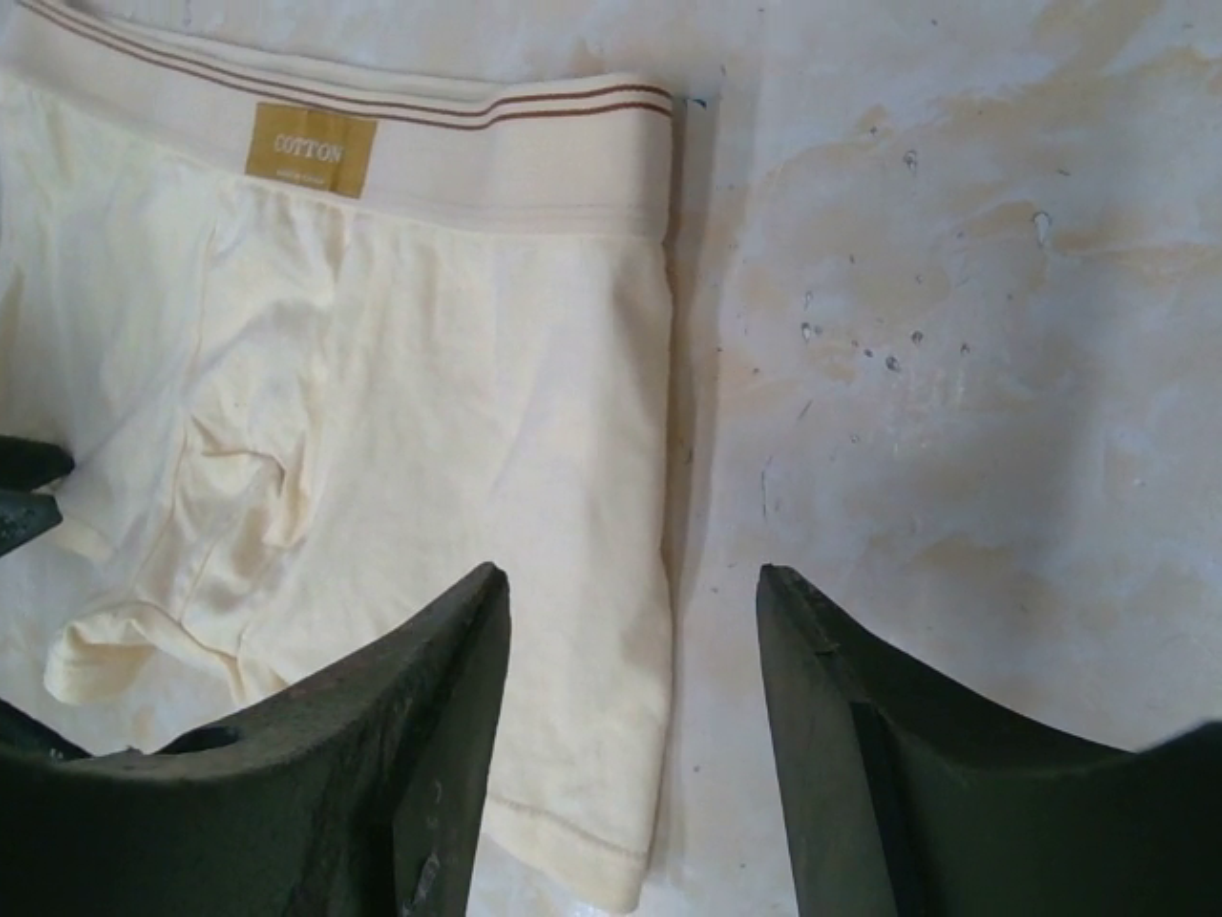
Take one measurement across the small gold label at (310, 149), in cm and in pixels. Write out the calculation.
Physical size: about 2.4 cm
Edge pixels: (303, 186), (318, 109)
Apparent size = sqrt((318 - 303)^2 + (186 - 109)^2) = 78 px
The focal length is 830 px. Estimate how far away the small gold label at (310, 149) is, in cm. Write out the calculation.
Distance from the camera = focal length * physical size / apparent size = 830 * 2.4 / 78 = 25.5 cm
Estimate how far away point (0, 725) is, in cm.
41.5
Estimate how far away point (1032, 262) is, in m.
0.16
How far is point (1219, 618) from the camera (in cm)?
15.4
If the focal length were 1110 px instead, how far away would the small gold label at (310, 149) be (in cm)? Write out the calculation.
Distance from the camera = focal length * physical size / apparent size = 1110 * 2.4 / 78 = 34.2 cm
